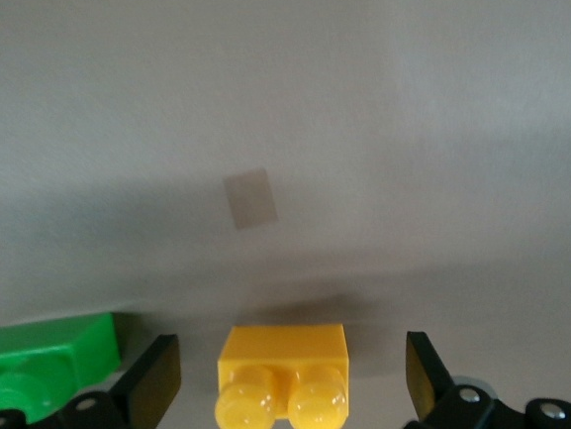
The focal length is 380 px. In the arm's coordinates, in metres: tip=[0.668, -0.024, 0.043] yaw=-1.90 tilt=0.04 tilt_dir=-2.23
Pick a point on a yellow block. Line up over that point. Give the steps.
Yellow block: pixel (279, 372)
Going straight down, the gripper lands at: (297, 298)
Offset right in the picture: about -0.008 m
Offset up in the picture: about -0.023 m
Picture right, in the arm's axes = (cos(yaw), sin(yaw)) = (cos(-1.90), sin(-1.90)) = (-0.323, -0.946)
Picture up, in the arm's axes = (-sin(yaw), cos(yaw)) = (0.946, -0.323)
Move = offset right * picture right + offset up * picture up = -0.008 * (-0.323, -0.946) + (-0.023) * (0.946, -0.323) = (-0.019, 0.015) m
New position = tip + move = (0.668, -0.024) + (-0.019, 0.015) = (0.649, -0.009) m
Length of the move = sqrt((-0.019)^2 + 0.015^2) = 0.024 m
Lined up before the move (within 0.02 m)? 0.024 >= 0.02, so no
